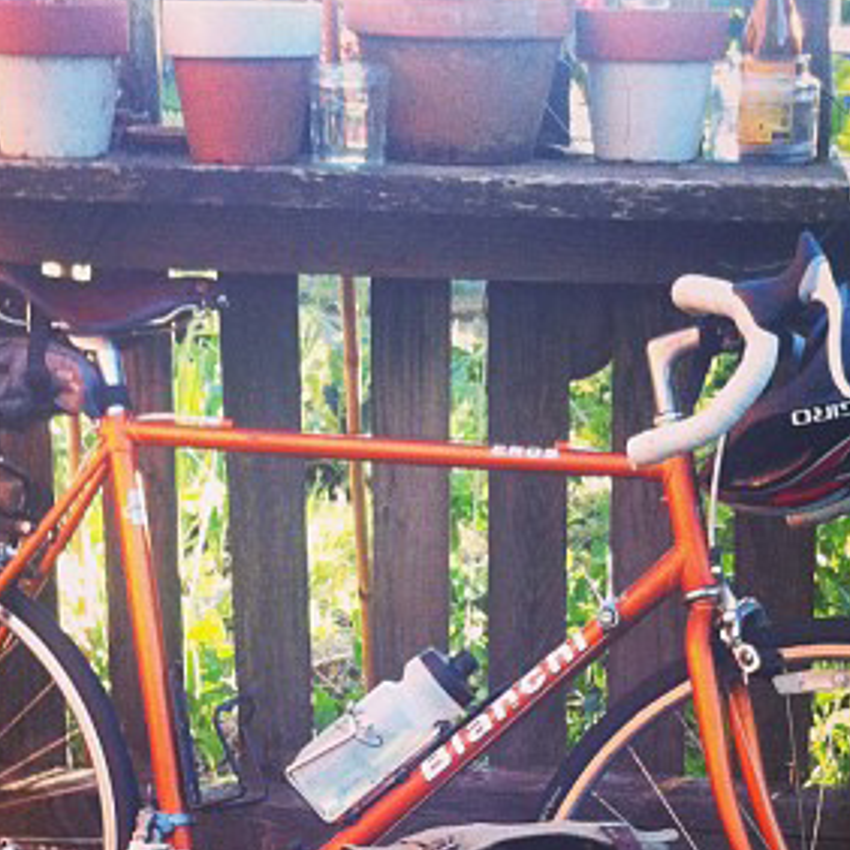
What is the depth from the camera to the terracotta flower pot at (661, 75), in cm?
304.5
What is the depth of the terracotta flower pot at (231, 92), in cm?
302.7
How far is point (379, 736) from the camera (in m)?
3.037
